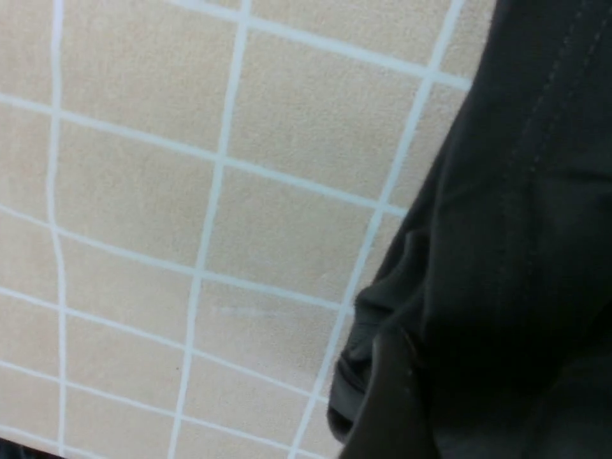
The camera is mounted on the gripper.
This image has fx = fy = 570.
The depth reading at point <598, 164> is 0.137 meters.
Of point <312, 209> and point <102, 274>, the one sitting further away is point <102, 274>.
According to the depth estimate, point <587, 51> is 0.129 meters from the camera.
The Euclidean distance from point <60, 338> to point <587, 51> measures 0.188 meters.
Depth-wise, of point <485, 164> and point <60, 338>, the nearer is point <485, 164>.
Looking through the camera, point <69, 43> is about 0.147 meters away.
